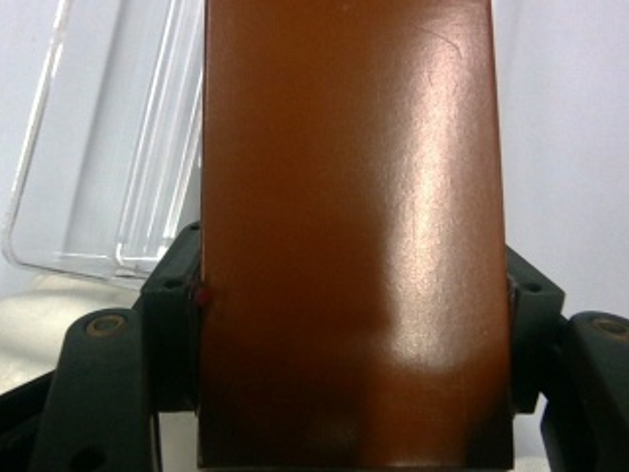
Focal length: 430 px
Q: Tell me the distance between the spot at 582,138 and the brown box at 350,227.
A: 0.191 m.
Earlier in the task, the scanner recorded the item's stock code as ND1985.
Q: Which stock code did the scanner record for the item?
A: The code was ND1985.
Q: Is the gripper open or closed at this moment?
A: The gripper appears to be closed on an object, with its jaws held apart by that object.
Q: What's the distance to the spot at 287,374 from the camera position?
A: 0.077 m.
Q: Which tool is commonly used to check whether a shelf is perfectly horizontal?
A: A spirit level.
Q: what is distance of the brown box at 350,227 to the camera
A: 0.079 m.
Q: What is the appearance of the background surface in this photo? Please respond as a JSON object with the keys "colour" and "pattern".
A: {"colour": "white or pale grey", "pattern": "plain"}
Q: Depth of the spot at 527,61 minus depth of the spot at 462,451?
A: 0.145 m.
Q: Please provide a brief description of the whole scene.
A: A glossy brown, box-like object fills the centre of the view, with a dark gripper jaw on either side of it. A clear plastic container lies behind it to the left, and a cream-coloured item is partly visible below the container. The background is plain and pale.
